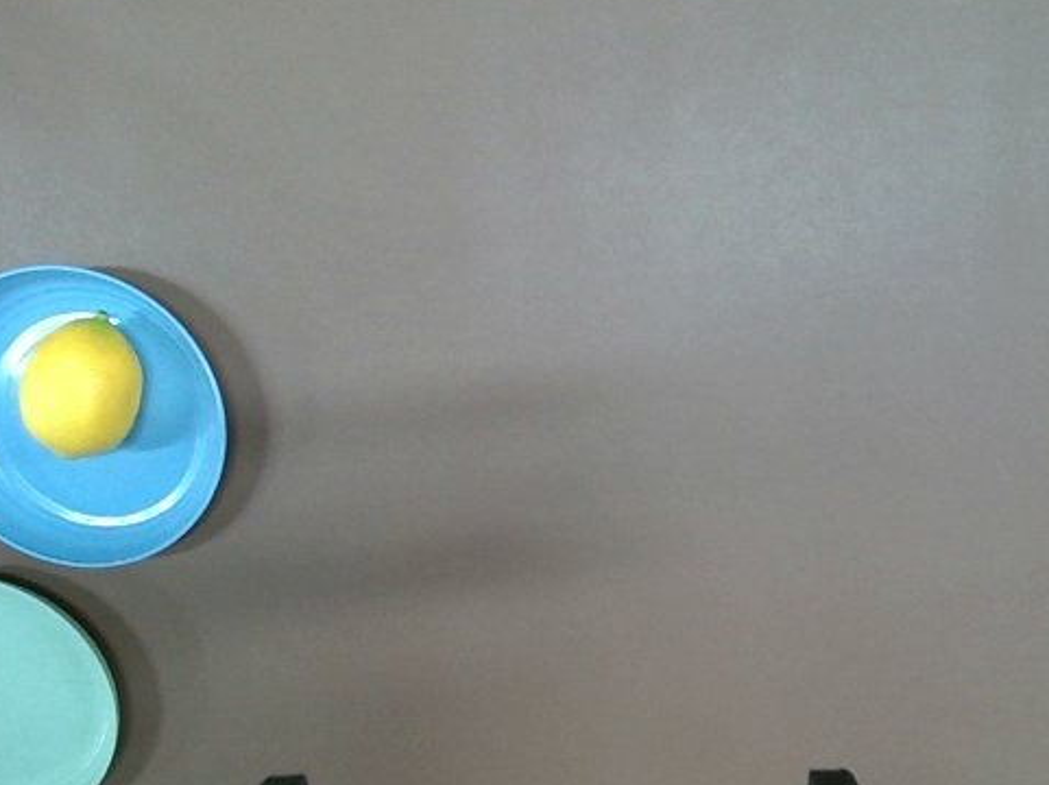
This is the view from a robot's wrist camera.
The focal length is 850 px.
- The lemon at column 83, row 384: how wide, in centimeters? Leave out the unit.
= 8.0
